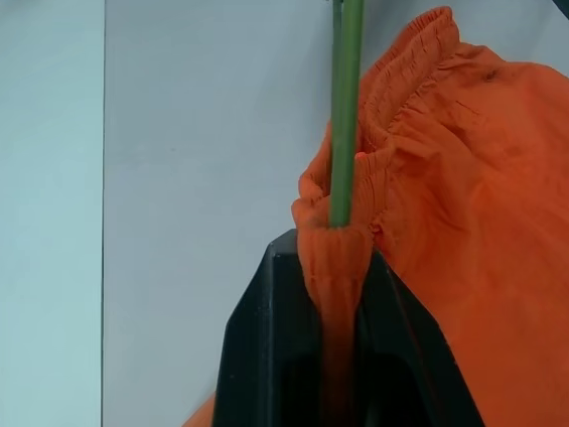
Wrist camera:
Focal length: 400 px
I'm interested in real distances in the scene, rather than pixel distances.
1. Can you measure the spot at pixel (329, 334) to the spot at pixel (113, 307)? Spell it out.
Twenty-nine centimetres
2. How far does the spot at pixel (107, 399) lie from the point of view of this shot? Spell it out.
Twenty-seven centimetres
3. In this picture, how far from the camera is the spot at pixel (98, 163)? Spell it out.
Thirty-nine centimetres
